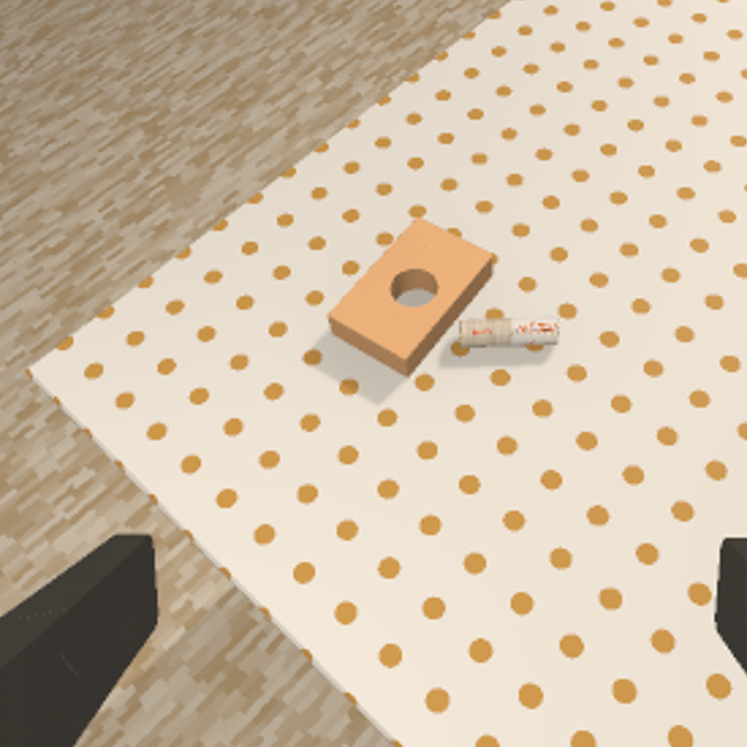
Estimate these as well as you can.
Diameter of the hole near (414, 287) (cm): 2.5
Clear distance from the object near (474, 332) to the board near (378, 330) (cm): 0.6
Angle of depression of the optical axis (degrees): 57
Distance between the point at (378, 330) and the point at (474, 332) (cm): 4.8
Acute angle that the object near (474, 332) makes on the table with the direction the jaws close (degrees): 1
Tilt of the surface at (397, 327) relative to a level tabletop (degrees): 0
